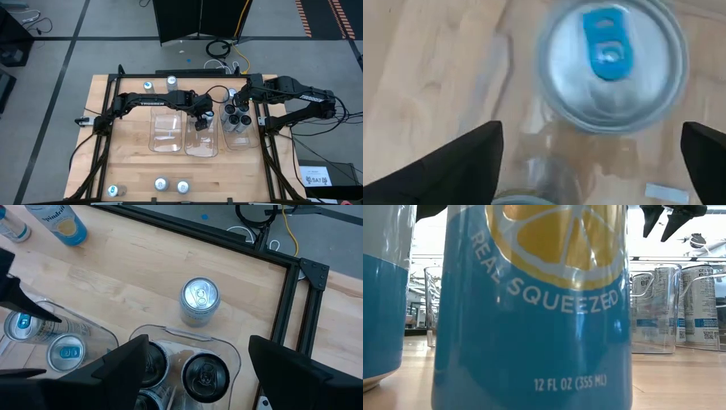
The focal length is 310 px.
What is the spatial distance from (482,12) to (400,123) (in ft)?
0.351

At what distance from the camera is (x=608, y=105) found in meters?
0.100

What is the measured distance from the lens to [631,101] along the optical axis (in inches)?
3.89

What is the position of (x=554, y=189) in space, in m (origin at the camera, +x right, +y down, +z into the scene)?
(0.008, 0.064, 0.236)

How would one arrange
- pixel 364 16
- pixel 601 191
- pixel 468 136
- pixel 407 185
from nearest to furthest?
1. pixel 407 185
2. pixel 468 136
3. pixel 601 191
4. pixel 364 16

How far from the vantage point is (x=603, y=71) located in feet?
0.328

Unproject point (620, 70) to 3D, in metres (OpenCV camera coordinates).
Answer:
(0.025, -0.010, 0.099)

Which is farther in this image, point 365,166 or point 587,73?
point 365,166

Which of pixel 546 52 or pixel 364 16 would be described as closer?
pixel 546 52

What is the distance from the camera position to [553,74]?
10.4cm

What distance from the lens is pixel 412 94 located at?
24.8cm

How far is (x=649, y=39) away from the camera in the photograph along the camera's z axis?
0.101 meters

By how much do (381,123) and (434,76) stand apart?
0.052 m

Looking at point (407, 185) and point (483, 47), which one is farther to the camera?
point (483, 47)

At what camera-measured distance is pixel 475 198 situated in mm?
84

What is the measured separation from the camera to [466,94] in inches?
9.70

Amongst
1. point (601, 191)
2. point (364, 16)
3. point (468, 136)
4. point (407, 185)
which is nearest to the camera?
point (407, 185)

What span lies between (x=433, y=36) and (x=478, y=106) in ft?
0.222

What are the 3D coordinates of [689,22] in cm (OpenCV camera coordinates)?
(12.0, -6.6, 24.3)

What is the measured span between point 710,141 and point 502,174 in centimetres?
17.8

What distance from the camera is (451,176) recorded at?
2.81 inches

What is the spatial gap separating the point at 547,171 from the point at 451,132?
79 mm
